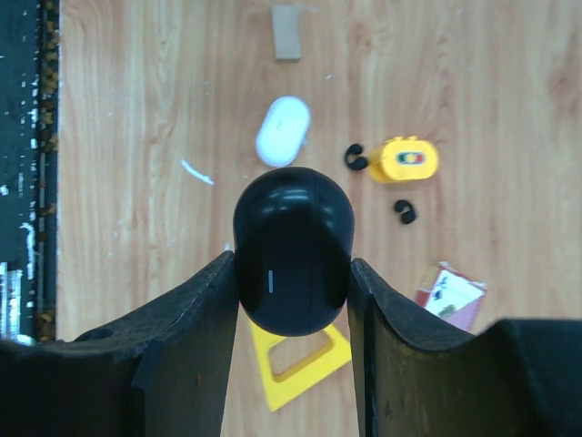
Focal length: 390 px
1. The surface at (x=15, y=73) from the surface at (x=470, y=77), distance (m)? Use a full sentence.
Between the surface at (x=15, y=73) and the surface at (x=470, y=77), the distance is 0.441 m.
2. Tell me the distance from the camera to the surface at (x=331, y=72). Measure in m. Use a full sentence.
In this image, the depth of the surface at (x=331, y=72) is roughly 0.388 m.
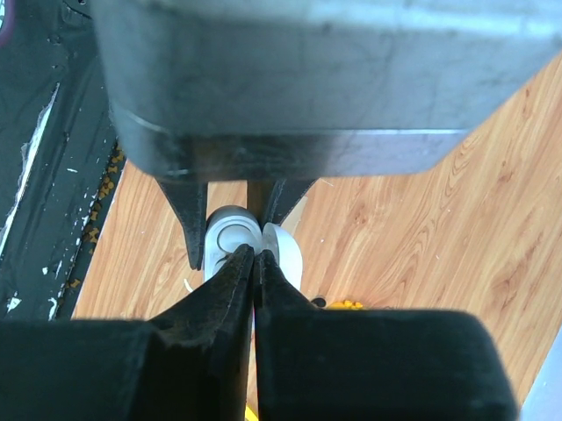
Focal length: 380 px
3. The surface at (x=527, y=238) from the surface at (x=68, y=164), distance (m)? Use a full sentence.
Between the surface at (x=527, y=238) and the surface at (x=68, y=164), the distance is 0.607 m.
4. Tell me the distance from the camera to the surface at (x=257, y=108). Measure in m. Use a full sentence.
In this image, the depth of the surface at (x=257, y=108) is roughly 0.032 m.
